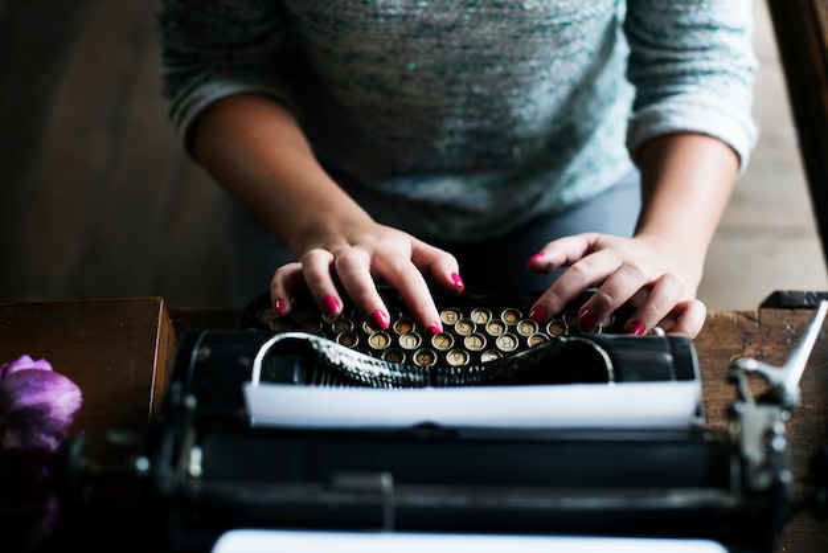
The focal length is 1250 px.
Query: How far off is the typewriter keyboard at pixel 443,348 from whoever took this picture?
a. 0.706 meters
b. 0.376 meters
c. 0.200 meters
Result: a
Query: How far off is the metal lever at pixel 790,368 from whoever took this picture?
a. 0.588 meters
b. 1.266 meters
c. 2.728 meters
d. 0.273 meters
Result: a
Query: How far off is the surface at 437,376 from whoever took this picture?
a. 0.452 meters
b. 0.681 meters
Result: b
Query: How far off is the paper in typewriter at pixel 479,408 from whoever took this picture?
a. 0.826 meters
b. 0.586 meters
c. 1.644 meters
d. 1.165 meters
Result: b
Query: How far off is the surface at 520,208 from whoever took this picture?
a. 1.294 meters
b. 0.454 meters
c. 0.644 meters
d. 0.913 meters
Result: d
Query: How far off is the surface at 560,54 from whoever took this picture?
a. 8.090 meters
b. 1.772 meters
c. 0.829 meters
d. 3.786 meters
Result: c
